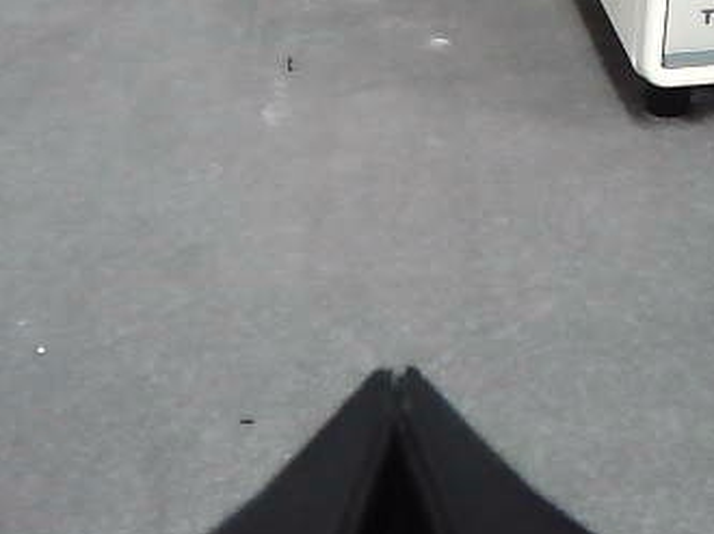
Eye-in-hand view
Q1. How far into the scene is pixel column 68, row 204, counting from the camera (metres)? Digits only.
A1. 0.391

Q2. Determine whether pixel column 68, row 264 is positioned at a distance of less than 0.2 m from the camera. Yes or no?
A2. No

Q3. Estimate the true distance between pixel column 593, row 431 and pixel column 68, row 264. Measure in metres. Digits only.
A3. 0.195

